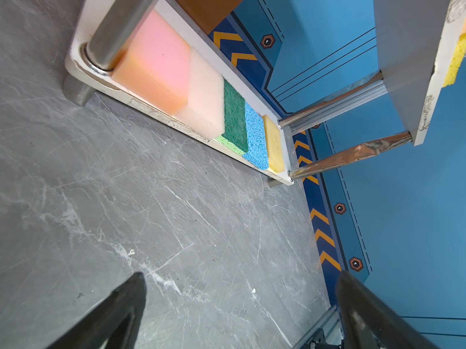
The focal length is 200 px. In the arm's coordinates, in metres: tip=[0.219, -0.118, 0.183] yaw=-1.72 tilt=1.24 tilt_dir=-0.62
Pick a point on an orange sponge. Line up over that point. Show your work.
Orange sponge: pixel (151, 70)
Spot straight below the gripper: (89, 292)
Error right in the image ~ -0.041 m (measured parallel to the ground, though from here the point appears right of the landing spot)
Error up in the image ~ 0.180 m
Image right, in the arm's axes = (cos(yaw), sin(yaw)) = (cos(-1.72), sin(-1.72)) = (-0.149, -0.989)
Image up, in the arm's axes = (-sin(yaw), cos(yaw)) = (0.989, -0.149)
Move = error right * image right + error up * image up = -0.041 * (-0.149, -0.989) + 0.180 * (0.989, -0.149) = (0.184, 0.014) m
New position = tip + move = (0.219, -0.118) + (0.184, 0.014) = (0.403, -0.104) m
Distance to move = sqrt(0.184**2 + 0.014**2) = 0.185 m
Already lined up (within 0.02 m)? 0.185 >= 0.02, so no
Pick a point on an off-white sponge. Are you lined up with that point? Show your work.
Off-white sponge: pixel (201, 115)
Spot straight below the gripper: (89, 292)
Error right in the image ~ 0.031 m
Error up in the image ~ 0.183 m
Image right, in the arm's axes = (cos(yaw), sin(yaw)) = (cos(-1.72), sin(-1.72)) = (-0.149, -0.989)
Image up, in the arm's axes = (-sin(yaw), cos(yaw)) = (0.989, -0.149)
Move = error right * image right + error up * image up = 0.031 * (-0.149, -0.989) + 0.183 * (0.989, -0.149) = (0.176, -0.058) m
New position = tip + move = (0.219, -0.118) + (0.176, -0.058) = (0.395, -0.176) m
Distance to move = sqrt(0.176**2 + (-0.058)**2) = 0.185 m
Lined up (within 0.02 m)? 0.185 >= 0.02, so no
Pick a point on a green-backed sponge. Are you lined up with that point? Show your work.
Green-backed sponge: pixel (232, 138)
Spot straight below the gripper: (89, 292)
Error right in the image ~ 0.100 m
Error up in the image ~ 0.195 m
Image right, in the arm's axes = (cos(yaw), sin(yaw)) = (cos(-1.72), sin(-1.72)) = (-0.149, -0.989)
Image up, in the arm's axes = (-sin(yaw), cos(yaw)) = (0.989, -0.149)
Move = error right * image right + error up * image up = 0.100 * (-0.149, -0.989) + 0.195 * (0.989, -0.149) = (0.178, -0.128) m
New position = tip + move = (0.219, -0.118) + (0.178, -0.128) = (0.397, -0.246) m
Distance to move = sqrt(0.178**2 + (-0.128)**2) = 0.219 m
Lined up (within 0.02 m)? 0.219 >= 0.02, so no
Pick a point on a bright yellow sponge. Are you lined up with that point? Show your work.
Bright yellow sponge: pixel (271, 130)
Spot straight below the gripper: (89, 292)
Error right in the image ~ 0.238 m
Error up in the image ~ 0.309 m
Image right, in the arm's axes = (cos(yaw), sin(yaw)) = (cos(-1.72), sin(-1.72)) = (-0.149, -0.989)
Image up, in the arm's axes = (-sin(yaw), cos(yaw)) = (0.989, -0.149)
Move = error right * image right + error up * image up = 0.238 * (-0.149, -0.989) + 0.309 * (0.989, -0.149) = (0.270, -0.281) m
New position = tip + move = (0.219, -0.118) + (0.270, -0.281) = (0.489, -0.399) m
Distance to move = sqrt(0.270**2 + (-0.281)**2) = 0.390 m
Lined up (within 0.02 m)? 0.390 >= 0.02, so no
